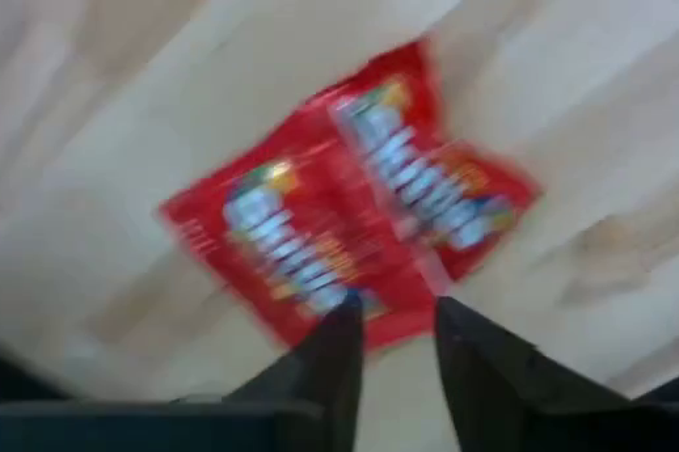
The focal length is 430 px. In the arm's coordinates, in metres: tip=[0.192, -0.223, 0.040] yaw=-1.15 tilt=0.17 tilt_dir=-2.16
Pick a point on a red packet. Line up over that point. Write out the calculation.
Red packet: at (283, 223)
Going straight down, the gripper lands at: (387, 265)
Error right in the picture ≈ -0.030 m
Error up in the picture ≈ 0.014 m
Picture right, in the arm's axes = (cos(yaw), sin(yaw)) = (cos(-1.15), sin(-1.15)) = (0.408, -0.913)
Picture up, in the arm's axes = (-sin(yaw), cos(yaw)) = (0.913, 0.408)
Move = error right × picture right + error up × picture up = -0.030 × (0.408, -0.913) + 0.014 × (0.913, 0.408) = (0.001, 0.033) m
Target = tip + move = (0.192, -0.223) + (0.001, 0.033) = (0.193, -0.190) m
Distance to move = √(0.001² + 0.033²) = 0.033 m
Lined up to begin with (within 0.02 m)? 0.033 ≥ 0.02, so no
